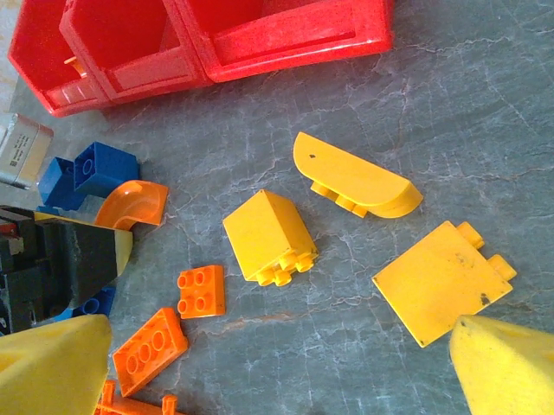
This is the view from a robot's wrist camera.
**Would the gripper's fingertips pass the flat yellow block @ 441,281 on a forward move of 10 mm?
Options: Yes | No**
No

**Hey, can you tell me whether the flat yellow block @ 441,281 is to the left of the gripper?
Options: No | Yes**
No

**I need the yellow wedge at the flat yellow block @ 441,281. Do I move it left or right in the picture?
Options: right | left**
right

